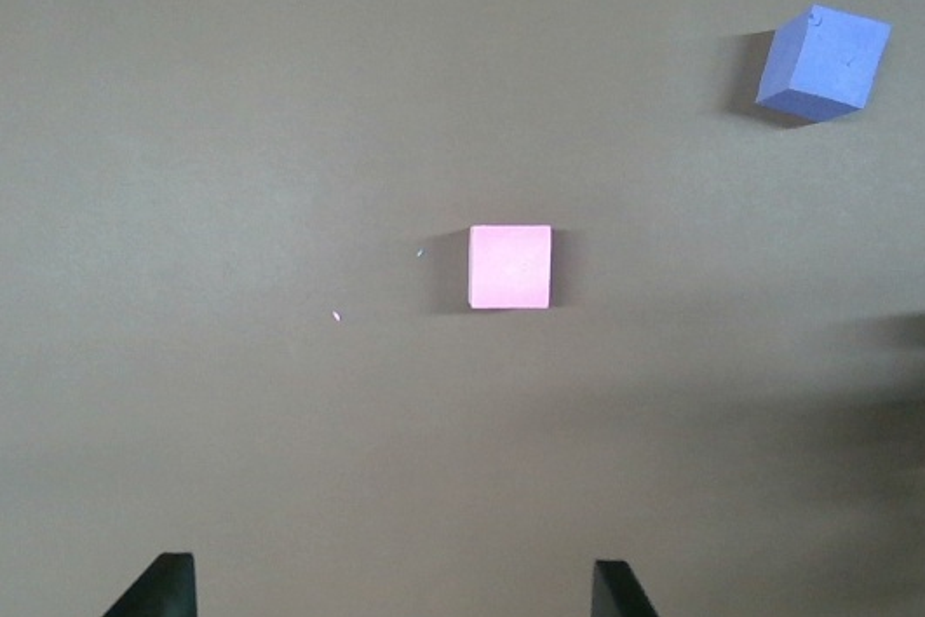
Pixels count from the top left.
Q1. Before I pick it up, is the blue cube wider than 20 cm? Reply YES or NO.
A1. NO

